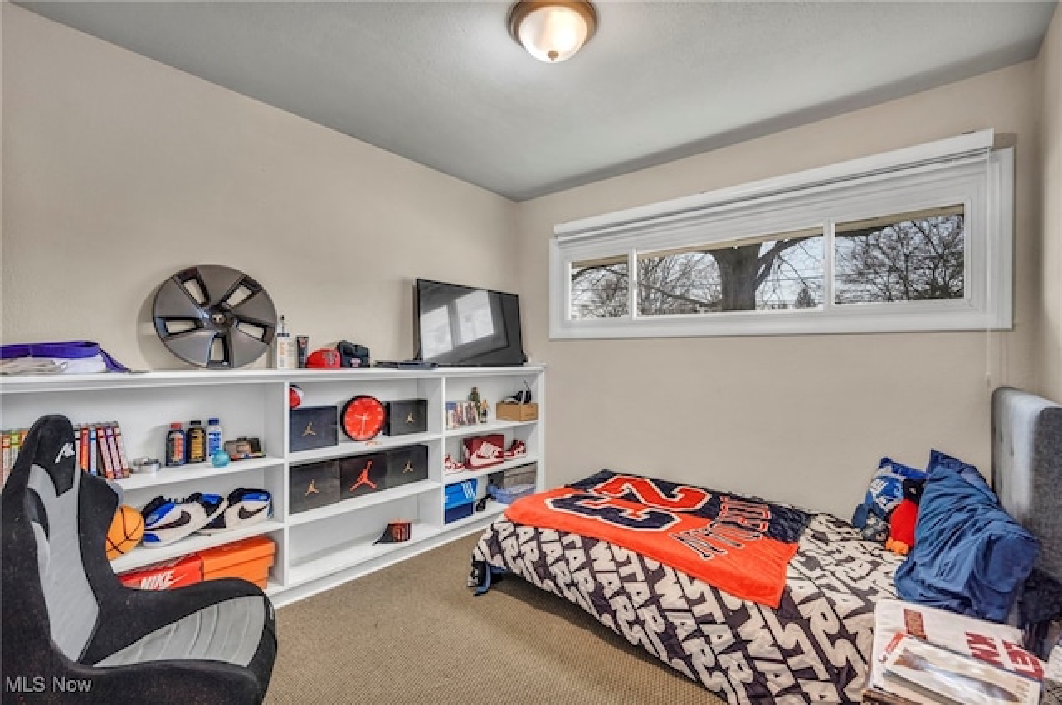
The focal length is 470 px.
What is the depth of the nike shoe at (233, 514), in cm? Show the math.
Edge pixels: (199, 530), (271, 515)
Real span parallel to the image plane ≈ 36.4 cm
Apparent span = sqrt((271 - 199)^2 + (530 - 515)^2) = 74 px
Depth = focal length * real span / apparent span = 470 * 36.4 / 74 = 231.2 cm
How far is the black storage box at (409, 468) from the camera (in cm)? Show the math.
Edge pixels: (407, 445), (407, 484)
Real span parallel to the image plane ≈ 25.0 cm
Apparent span = 484 - 445 = 39 px
Depth = focal length * real span / apparent span = 470 * 25.0 / 39 = 301.3 cm
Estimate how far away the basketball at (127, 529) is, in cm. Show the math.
Edge pixels: (133, 507), (109, 561)
Real span parallel to the image plane ≈ 24.2 cm
Apparent span = sqrt((133 - 109)^2 + (561 - 507)^2) = 59 px
Depth = focal length * real span / apparent span = 470 * 24.2 / 59 = 192.8 cm
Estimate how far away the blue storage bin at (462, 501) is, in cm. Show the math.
Edge pixels: (476, 479), (445, 524)
Real span parallel to the image plane ≈ 38.0 cm
Apparent span = sqrt((476 - 445)^2 + (524 - 479)^2) = 55 px
Depth = focal length * real span / apparent span = 470 * 38.0 / 55 = 324.7 cm
